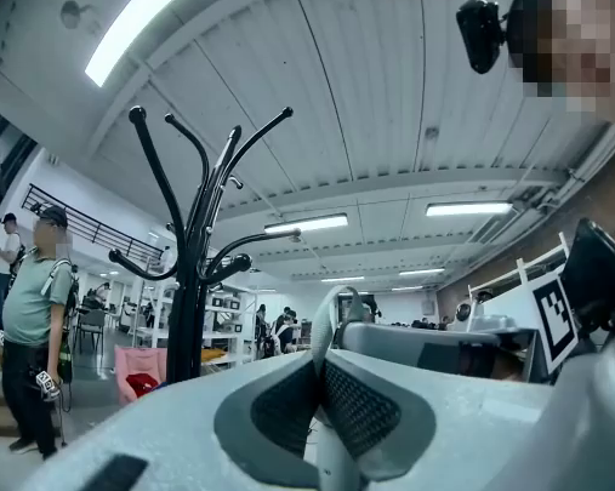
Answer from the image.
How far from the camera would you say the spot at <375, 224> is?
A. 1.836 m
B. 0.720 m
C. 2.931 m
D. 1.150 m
C.
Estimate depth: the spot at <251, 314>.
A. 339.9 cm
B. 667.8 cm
A.
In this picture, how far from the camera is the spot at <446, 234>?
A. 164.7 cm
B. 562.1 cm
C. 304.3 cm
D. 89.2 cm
C.
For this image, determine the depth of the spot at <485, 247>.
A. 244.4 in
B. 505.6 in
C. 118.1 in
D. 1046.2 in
C.
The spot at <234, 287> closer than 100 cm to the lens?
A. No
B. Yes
A.
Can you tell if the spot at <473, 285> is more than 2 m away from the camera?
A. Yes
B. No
A.
